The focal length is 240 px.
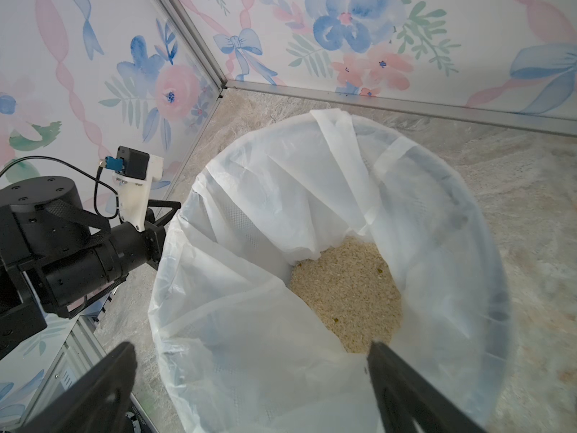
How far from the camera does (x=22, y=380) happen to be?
501 millimetres

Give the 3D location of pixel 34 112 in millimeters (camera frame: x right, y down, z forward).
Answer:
(-466, -178, 383)

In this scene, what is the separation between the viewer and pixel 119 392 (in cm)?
7.6

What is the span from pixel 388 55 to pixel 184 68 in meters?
0.50

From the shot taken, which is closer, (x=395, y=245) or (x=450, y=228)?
(x=450, y=228)

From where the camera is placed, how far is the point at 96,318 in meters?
0.59

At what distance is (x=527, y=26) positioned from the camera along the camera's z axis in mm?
346

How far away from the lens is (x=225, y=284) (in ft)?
0.81

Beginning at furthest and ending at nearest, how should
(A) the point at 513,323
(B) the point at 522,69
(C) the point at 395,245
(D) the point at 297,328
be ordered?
(B) the point at 522,69 > (D) the point at 297,328 > (C) the point at 395,245 > (A) the point at 513,323

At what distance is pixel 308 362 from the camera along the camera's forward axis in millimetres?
305

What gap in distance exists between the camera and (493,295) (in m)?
0.14

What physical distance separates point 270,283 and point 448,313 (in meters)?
0.18

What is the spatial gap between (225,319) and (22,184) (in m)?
0.22

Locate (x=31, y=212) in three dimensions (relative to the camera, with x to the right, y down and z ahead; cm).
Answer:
(-21.5, -0.3, 17.5)

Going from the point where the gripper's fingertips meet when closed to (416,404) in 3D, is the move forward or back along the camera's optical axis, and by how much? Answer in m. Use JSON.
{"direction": "back", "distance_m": 0.020}

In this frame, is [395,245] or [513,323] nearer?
[513,323]

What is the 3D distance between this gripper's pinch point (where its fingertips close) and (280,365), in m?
0.21

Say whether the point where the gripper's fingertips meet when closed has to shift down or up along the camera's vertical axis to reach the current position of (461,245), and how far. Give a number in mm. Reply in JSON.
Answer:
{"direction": "up", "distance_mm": 35}

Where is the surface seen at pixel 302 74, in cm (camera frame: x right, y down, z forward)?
(2.8, -30.4, 56.5)

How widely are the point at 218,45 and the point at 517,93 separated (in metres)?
0.60

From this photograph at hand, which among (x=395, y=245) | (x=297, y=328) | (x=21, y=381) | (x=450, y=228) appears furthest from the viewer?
(x=21, y=381)

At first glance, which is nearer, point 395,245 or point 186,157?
point 395,245

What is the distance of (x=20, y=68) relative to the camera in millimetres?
352

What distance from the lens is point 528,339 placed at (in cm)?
34.0

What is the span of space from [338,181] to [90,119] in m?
0.55

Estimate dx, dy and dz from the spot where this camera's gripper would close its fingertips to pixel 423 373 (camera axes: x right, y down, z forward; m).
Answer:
(0.096, 0.041, 0.071)

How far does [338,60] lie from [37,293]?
569 millimetres
